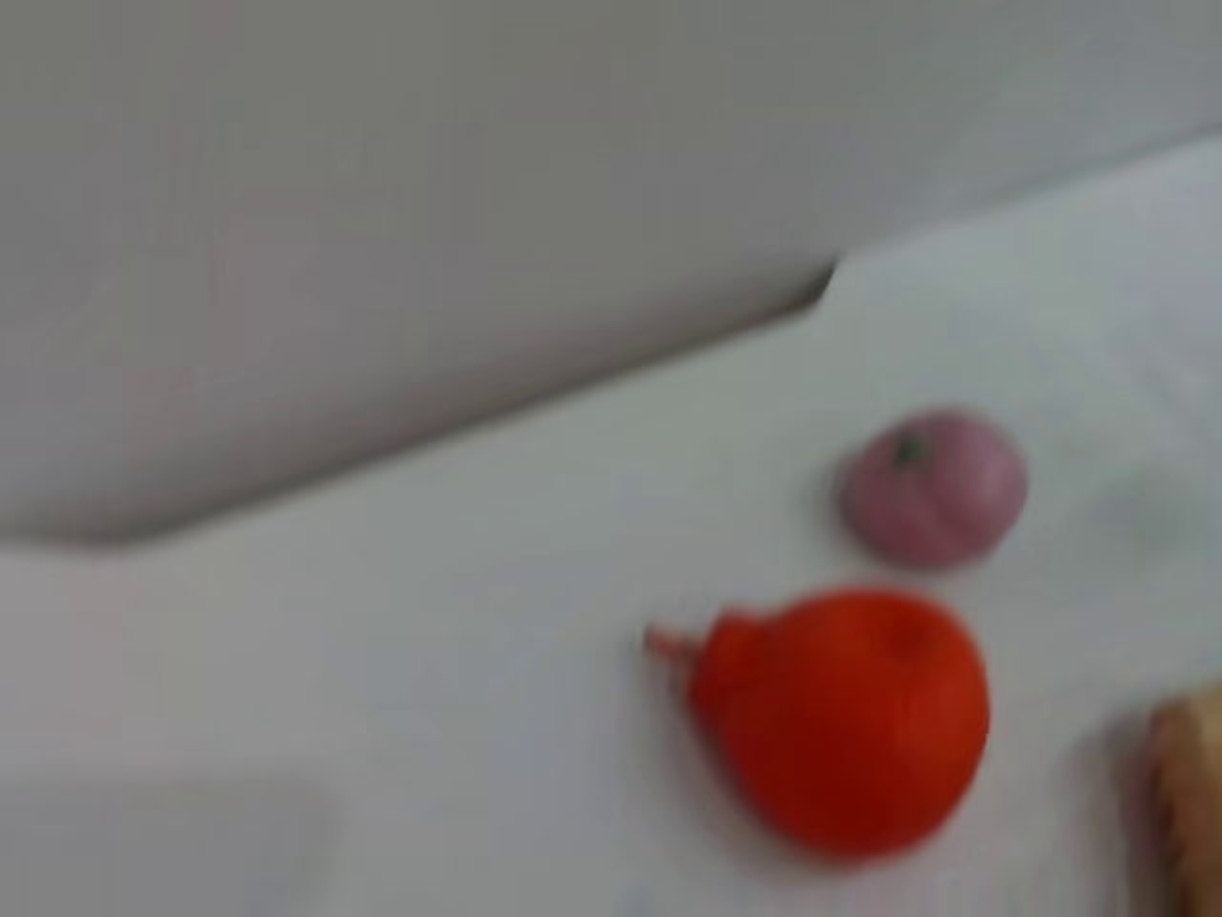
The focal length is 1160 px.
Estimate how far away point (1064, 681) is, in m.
0.425
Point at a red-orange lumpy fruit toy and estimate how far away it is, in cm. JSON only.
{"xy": [850, 717], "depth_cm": 32.4}
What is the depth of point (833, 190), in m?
0.495
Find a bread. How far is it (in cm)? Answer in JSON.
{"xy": [1196, 791], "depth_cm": 38.2}
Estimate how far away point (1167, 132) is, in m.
0.672
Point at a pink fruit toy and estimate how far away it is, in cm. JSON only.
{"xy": [934, 490], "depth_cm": 42.3}
